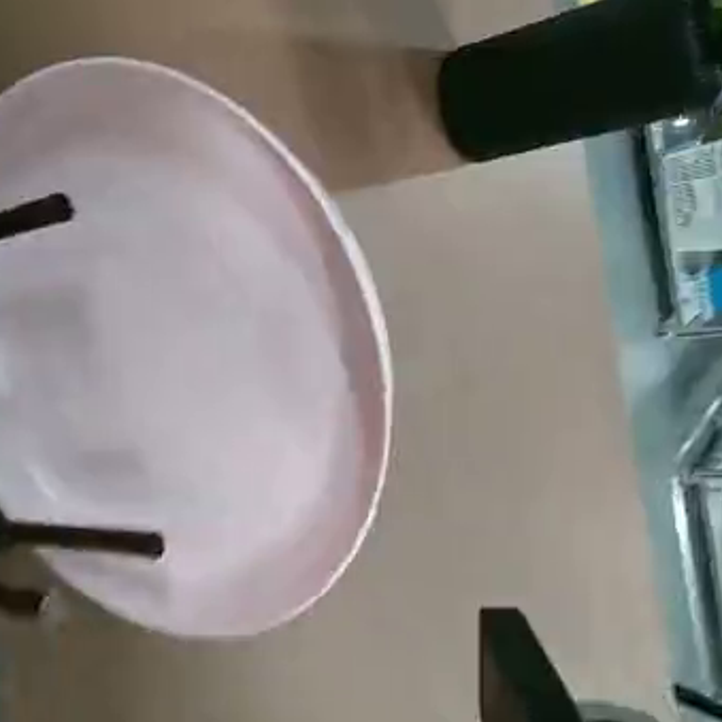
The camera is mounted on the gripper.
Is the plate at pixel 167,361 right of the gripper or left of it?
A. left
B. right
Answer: A
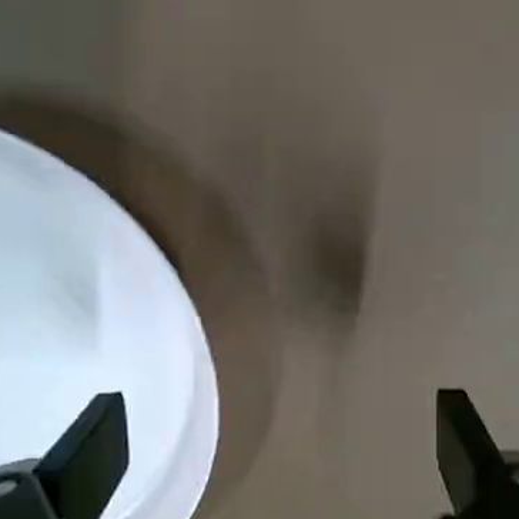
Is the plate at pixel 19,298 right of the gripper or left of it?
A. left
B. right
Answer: A
